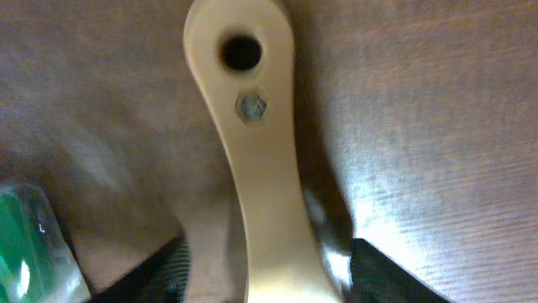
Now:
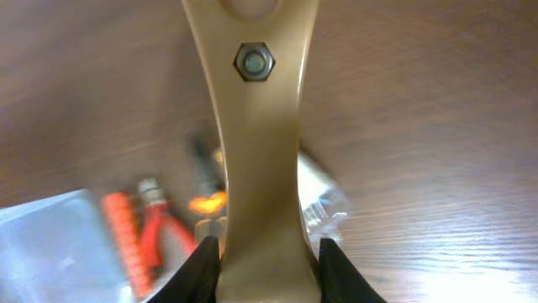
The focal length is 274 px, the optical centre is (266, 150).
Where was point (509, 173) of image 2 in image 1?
[493, 215]
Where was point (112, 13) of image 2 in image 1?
out of view
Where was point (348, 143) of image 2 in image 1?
[164, 139]
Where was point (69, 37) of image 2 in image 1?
out of view
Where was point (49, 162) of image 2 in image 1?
out of view
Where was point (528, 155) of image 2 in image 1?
[533, 180]
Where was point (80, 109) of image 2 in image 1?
out of view
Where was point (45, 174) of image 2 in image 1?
out of view
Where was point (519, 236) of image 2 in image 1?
out of view
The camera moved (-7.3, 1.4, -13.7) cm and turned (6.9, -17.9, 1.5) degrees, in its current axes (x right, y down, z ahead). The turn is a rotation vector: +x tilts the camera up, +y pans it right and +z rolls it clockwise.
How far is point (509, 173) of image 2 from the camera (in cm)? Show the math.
Match in image 1: (493, 215)
Lens distortion: small
Corrected for the turn = (493, 215) rotated by (-6.9, 17.9, -1.5) degrees = (720, 279)
Shift in x = 720 - 509 = 211 px
Pixels from centre = 720 - 266 = 454 px
Depth = (focal length * move right - pixels from centre * move ahead) / shift = (274 * (-7.3) - 454 * (-13.7)) / 211 = (-2000.2 - (-6219.8)) / 211 = 4219.6 / 211 = 20.0 cm
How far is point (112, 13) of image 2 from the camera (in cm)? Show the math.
Match in image 1: out of view, so can't triangulate
Depth ~ 26.5 cm
